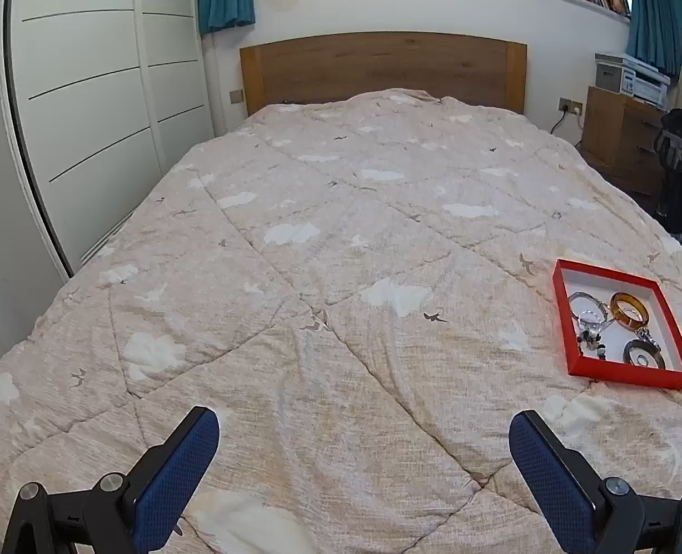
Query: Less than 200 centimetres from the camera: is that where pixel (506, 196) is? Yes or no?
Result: yes
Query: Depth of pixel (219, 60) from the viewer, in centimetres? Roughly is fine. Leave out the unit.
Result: 169
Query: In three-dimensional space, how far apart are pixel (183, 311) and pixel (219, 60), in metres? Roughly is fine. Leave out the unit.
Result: 1.91
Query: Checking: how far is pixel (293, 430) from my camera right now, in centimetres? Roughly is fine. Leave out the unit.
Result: 33
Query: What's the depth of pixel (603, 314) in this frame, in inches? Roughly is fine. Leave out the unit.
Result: 16
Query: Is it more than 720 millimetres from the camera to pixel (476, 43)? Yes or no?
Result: yes
